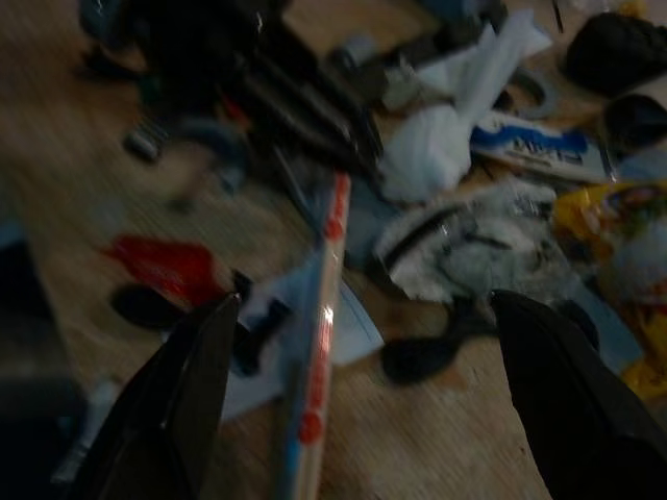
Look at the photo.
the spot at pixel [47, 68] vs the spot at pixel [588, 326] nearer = the spot at pixel [588, 326]
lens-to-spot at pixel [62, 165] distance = 24 cm
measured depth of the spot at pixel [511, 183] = 24 cm
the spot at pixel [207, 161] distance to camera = 26 cm
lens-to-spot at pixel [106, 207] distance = 23 cm
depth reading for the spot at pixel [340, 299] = 21 cm
